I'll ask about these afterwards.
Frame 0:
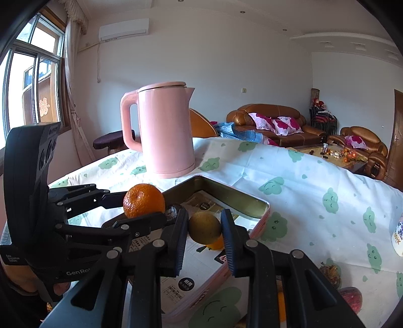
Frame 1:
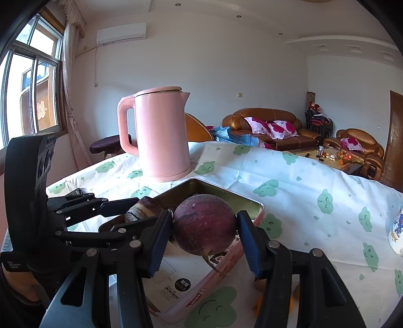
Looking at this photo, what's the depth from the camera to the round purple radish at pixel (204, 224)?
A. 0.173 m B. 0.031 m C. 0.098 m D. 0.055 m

C. 0.098 m

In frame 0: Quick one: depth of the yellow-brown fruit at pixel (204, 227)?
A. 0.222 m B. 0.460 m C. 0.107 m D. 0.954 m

C. 0.107 m

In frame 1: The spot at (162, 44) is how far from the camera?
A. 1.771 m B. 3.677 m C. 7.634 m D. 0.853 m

A. 1.771 m

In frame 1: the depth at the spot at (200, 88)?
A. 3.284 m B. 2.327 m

B. 2.327 m

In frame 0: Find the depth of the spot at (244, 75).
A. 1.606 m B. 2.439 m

B. 2.439 m

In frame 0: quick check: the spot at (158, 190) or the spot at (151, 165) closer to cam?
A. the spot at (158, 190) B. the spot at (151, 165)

A. the spot at (158, 190)

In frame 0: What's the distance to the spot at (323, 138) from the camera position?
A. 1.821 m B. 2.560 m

B. 2.560 m

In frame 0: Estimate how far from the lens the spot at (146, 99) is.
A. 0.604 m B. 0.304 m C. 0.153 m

B. 0.304 m

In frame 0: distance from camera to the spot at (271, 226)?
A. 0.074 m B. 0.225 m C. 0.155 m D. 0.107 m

B. 0.225 m

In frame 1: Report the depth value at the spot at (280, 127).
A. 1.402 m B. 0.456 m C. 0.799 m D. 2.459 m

D. 2.459 m

